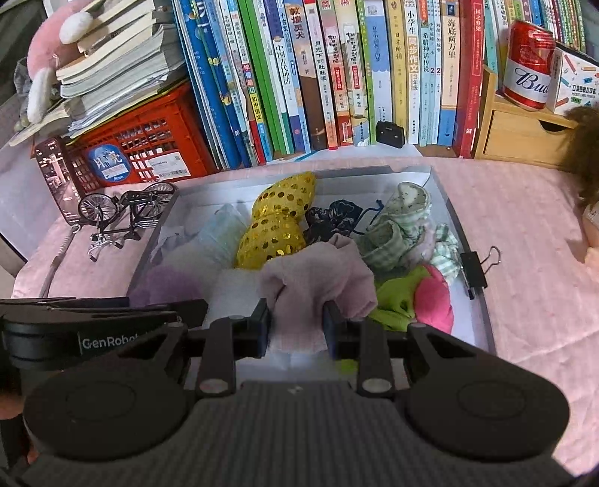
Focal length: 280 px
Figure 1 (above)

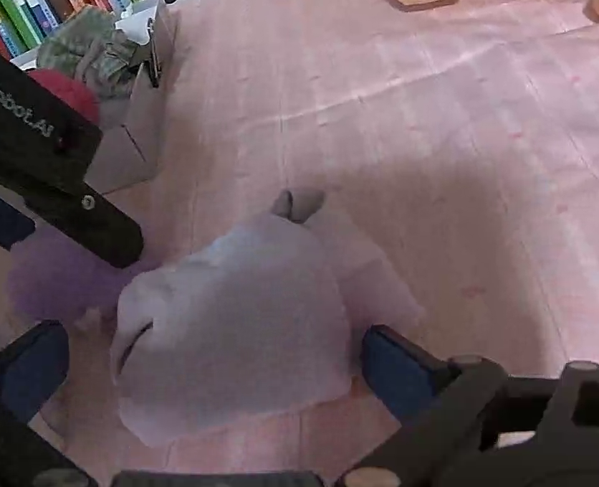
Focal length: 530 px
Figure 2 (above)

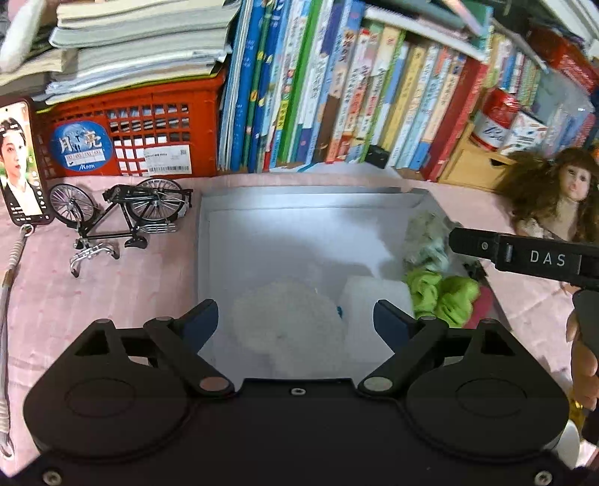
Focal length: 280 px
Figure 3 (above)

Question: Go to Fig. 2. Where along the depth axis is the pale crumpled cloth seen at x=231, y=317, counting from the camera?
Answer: Approximately 13.0 cm.

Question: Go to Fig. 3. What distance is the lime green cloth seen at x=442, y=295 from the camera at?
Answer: About 22.4 cm.

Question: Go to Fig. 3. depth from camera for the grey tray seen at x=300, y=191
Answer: About 31.7 cm from the camera.

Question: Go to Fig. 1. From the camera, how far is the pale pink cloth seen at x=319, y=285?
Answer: Roughly 13.1 cm.

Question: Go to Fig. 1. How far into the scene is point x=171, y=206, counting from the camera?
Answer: Roughly 30.6 cm from the viewpoint.

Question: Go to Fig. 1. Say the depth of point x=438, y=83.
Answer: Depth: 28.5 cm.

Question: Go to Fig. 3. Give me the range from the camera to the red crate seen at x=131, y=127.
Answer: Roughly 26.6 cm from the viewpoint.

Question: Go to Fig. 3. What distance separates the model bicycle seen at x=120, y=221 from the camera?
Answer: About 26.4 cm from the camera.

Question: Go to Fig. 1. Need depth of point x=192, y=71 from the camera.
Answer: About 27.7 cm from the camera.

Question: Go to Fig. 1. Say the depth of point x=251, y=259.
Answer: Roughly 21.3 cm.

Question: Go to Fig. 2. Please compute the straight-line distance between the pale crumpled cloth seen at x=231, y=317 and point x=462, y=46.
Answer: Close to 22.4 cm.

